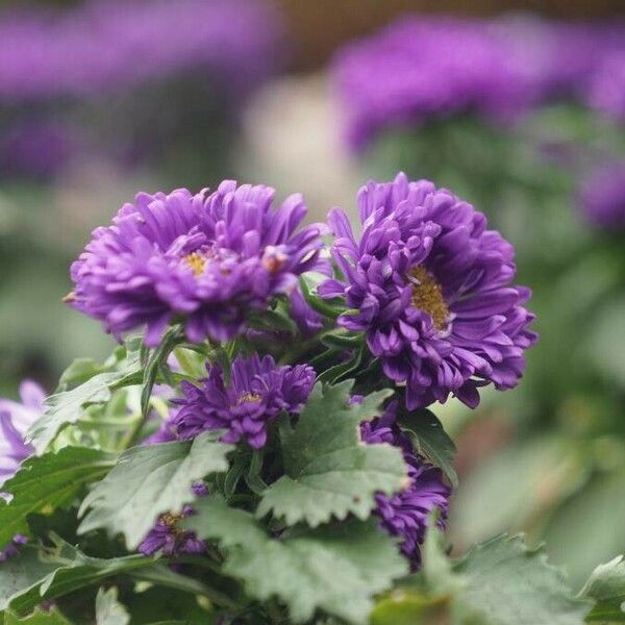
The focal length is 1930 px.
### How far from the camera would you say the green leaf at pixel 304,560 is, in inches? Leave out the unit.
17.8

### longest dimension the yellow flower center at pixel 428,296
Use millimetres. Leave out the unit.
18

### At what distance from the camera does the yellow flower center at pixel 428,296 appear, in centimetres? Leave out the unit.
51.1

